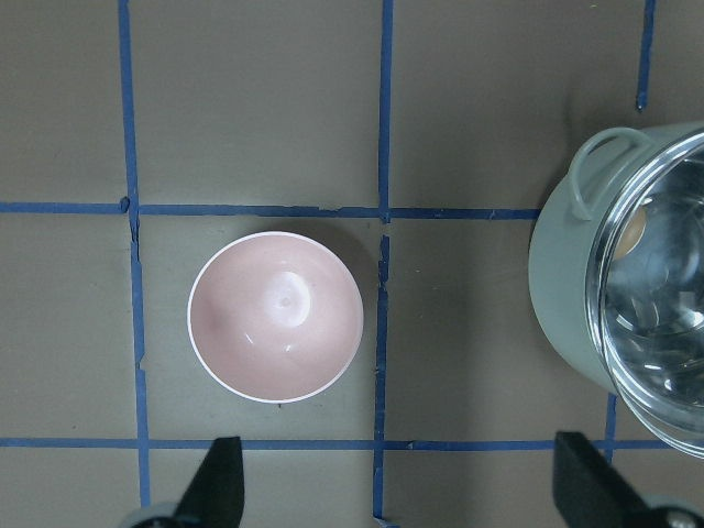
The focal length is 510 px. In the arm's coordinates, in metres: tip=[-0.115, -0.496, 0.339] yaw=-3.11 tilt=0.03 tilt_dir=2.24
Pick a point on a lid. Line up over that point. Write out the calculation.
Lid: pixel (646, 263)
Spot straight below the gripper: (361, 279)
Error right in the image ≈ 0.260 m
Error up in the image ≈ 0.017 m
Image right, in the arm's axes = (cos(yaw), sin(yaw)) = (cos(-3.11), sin(-3.11)) = (-1.000, -0.032)
Image up, in the arm's axes = (-sin(yaw), cos(yaw)) = (0.032, -1.000)
Move = error right · image right + error up · image up = 0.260 · (-1.000, -0.032) + 0.017 · (0.032, -1.000) = (-0.259, -0.025) m
New position = tip + move = (-0.115, -0.496) + (-0.259, -0.025) = (-0.374, -0.521) m
Length of the move = √((-0.259)² + (-0.025)²) = 0.260 m
Lined up before the move (within 0.02 m)? 0.260 ≥ 0.02, so no
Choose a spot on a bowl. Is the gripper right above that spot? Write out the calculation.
Bowl: pixel (277, 316)
Spot straight below the gripper: (361, 279)
Error right in the image ≈ -0.081 m
Error up in the image ≈ -0.033 m
Image right, in the arm's axes = (cos(yaw), sin(yaw)) = (cos(-3.11), sin(-3.11)) = (-1.000, -0.032)
Image up, in the arm's axes = (-sin(yaw), cos(yaw)) = (0.032, -1.000)
Move = error right · image right + error up · image up = -0.081 · (-1.000, -0.032) + (-0.033) · (0.032, -1.000) = (0.080, 0.036) m
New position = tip + move = (-0.115, -0.496) + (0.080, 0.036) = (-0.035, -0.460) m
Length of the move = √(0.080² + 0.036²) = 0.088 m
Lined up (within 0.02 m)? 0.088 ≥ 0.02, so no
